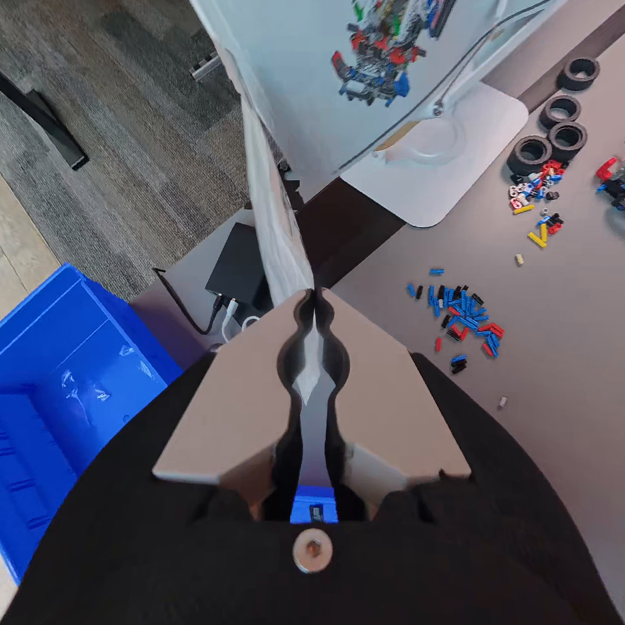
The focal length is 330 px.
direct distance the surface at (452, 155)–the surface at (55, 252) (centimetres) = 156.7
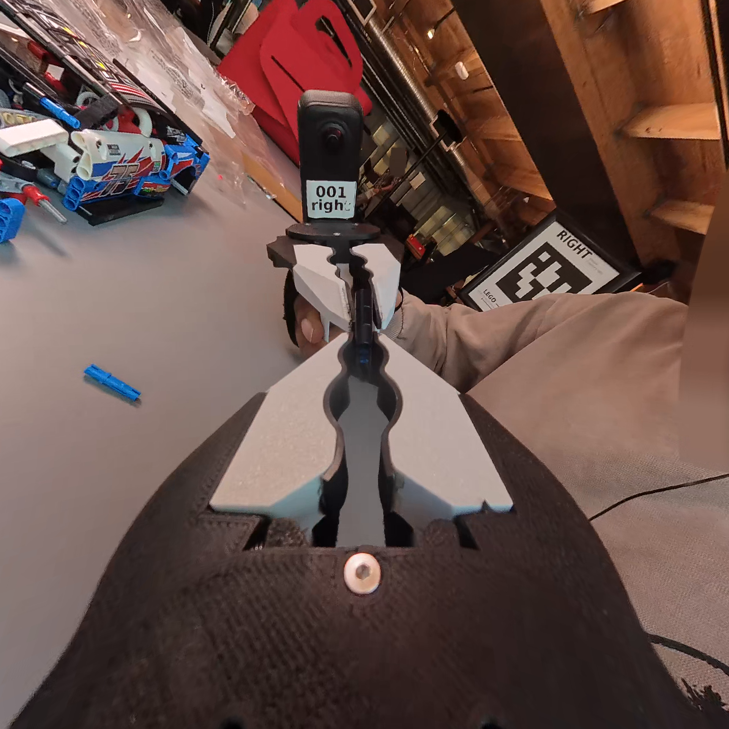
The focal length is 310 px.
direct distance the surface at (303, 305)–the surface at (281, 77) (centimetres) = 86.4
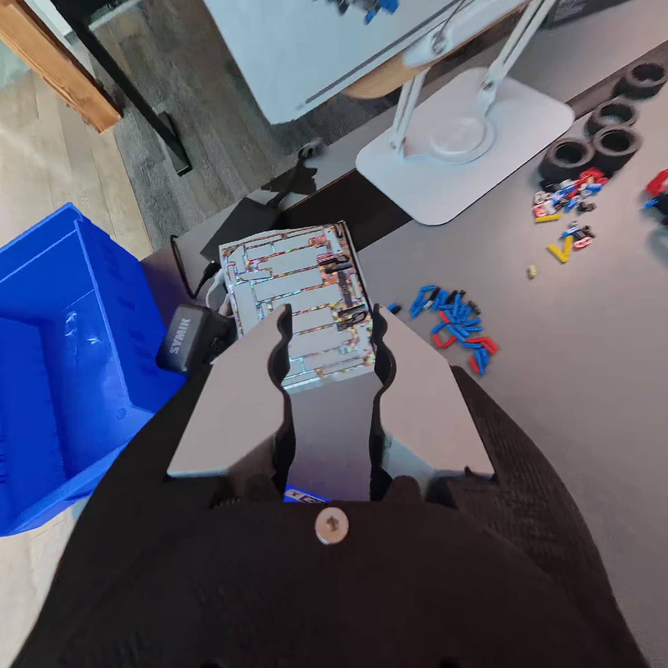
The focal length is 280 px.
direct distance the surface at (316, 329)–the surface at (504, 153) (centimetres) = 31.1
